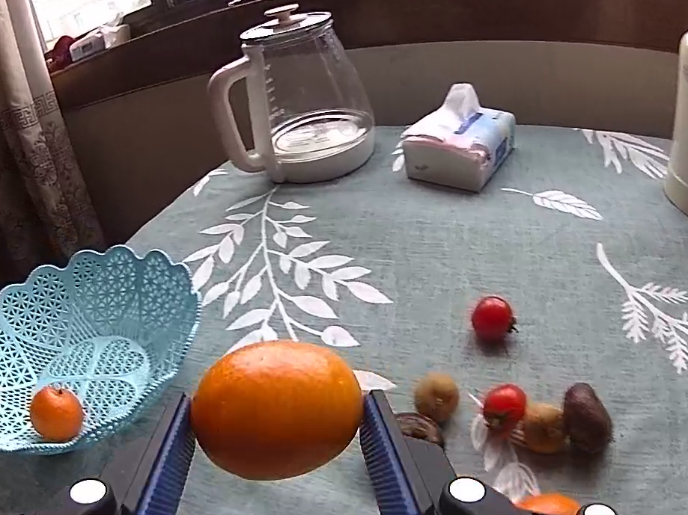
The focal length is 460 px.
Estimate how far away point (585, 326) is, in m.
0.27
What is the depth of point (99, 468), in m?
0.27
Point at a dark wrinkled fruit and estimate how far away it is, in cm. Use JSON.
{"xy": [587, 421], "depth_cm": 18.8}
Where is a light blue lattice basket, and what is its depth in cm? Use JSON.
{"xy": [108, 323], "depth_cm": 38.8}
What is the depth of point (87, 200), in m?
1.06
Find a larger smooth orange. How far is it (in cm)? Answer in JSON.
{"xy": [275, 411], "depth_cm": 10.4}
